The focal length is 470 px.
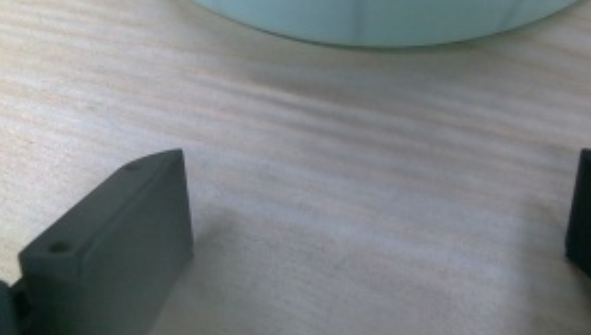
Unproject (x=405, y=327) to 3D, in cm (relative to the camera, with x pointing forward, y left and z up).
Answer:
(9.4, -2.2, -3.2)

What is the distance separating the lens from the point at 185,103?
0.12 metres

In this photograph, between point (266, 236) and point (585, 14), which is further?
point (585, 14)

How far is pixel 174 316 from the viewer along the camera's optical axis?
0.329 feet

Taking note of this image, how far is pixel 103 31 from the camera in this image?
133 mm

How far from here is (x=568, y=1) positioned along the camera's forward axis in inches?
4.77

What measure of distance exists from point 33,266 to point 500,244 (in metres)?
0.09

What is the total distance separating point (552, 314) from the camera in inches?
3.63

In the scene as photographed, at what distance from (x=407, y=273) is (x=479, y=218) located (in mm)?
21

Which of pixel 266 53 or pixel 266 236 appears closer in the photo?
pixel 266 236

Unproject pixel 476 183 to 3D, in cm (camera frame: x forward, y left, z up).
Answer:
(10.6, -4.2, -0.4)

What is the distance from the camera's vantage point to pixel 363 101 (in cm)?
11.8

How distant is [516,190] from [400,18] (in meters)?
0.05

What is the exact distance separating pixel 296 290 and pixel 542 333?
0.05 meters

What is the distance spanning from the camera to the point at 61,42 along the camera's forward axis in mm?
133

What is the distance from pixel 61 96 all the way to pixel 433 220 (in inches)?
3.83

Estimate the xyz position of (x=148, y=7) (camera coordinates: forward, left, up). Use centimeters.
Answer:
(13.6, 4.1, 4.6)

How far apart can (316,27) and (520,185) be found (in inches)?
2.52

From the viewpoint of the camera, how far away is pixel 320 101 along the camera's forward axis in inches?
4.68

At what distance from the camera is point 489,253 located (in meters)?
0.10
